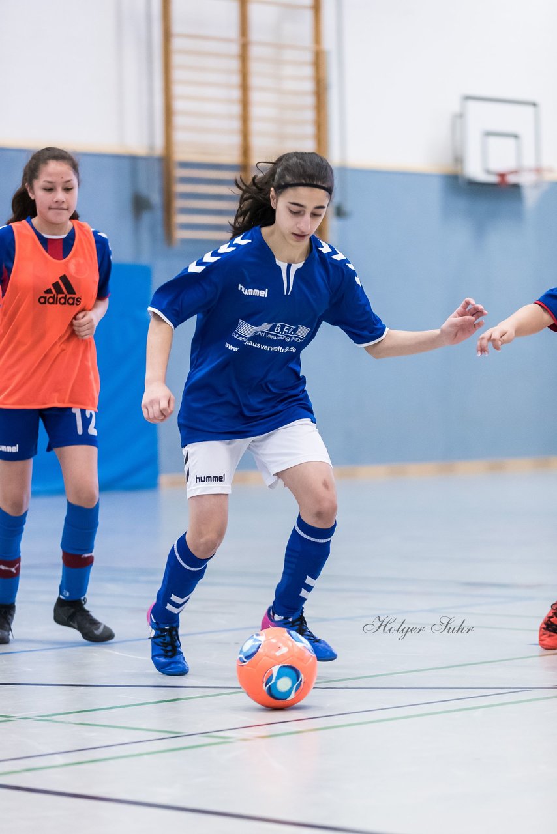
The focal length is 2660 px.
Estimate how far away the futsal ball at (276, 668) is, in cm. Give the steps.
Endpoints: (236, 668), (317, 668)
Physical size: about 19.7 cm
Size in pixels = 317 - 236 = 81 px
Distance from the camera = focal length * physical size / size in pixels = 2660 * 19.7 / 81 = 646.9 cm
